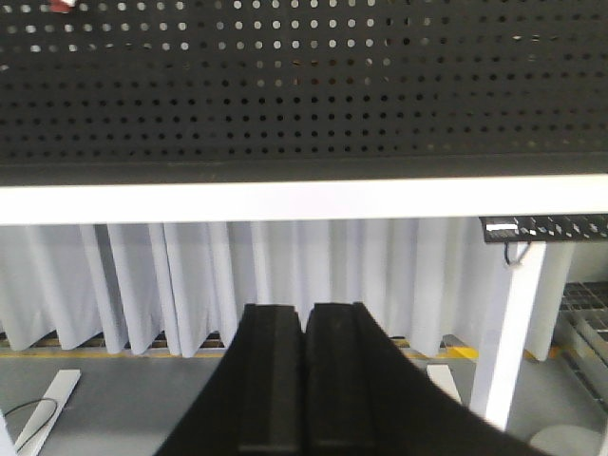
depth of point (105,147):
439 mm
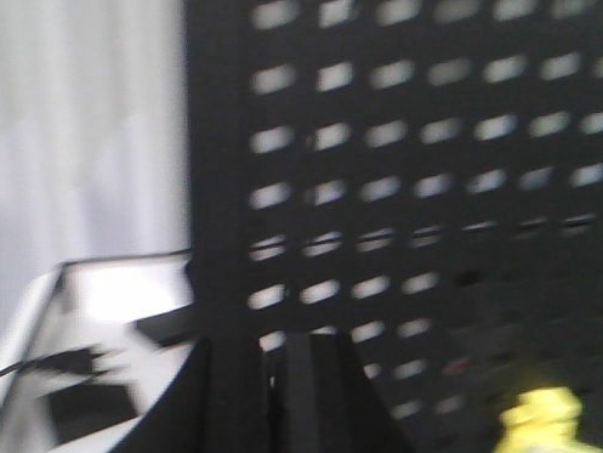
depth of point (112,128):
826 mm
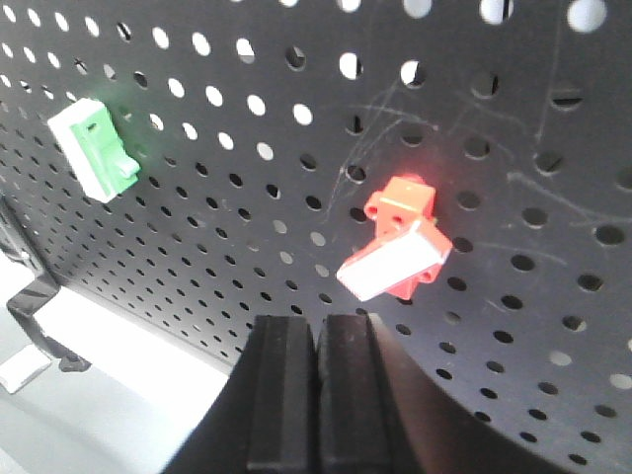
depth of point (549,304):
145 mm
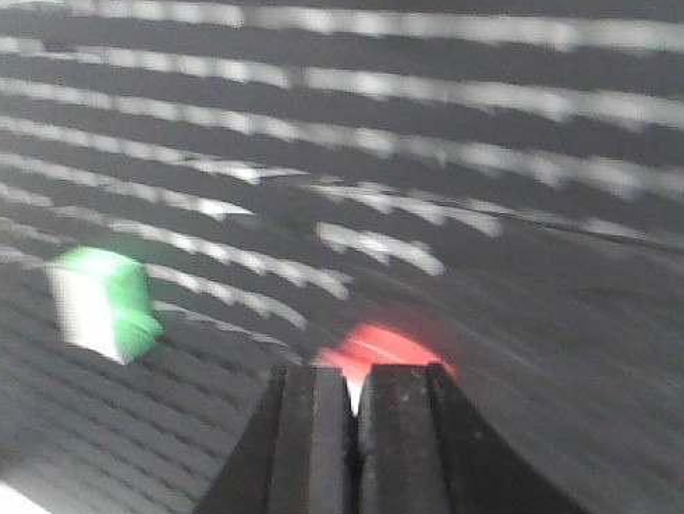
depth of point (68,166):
275 mm
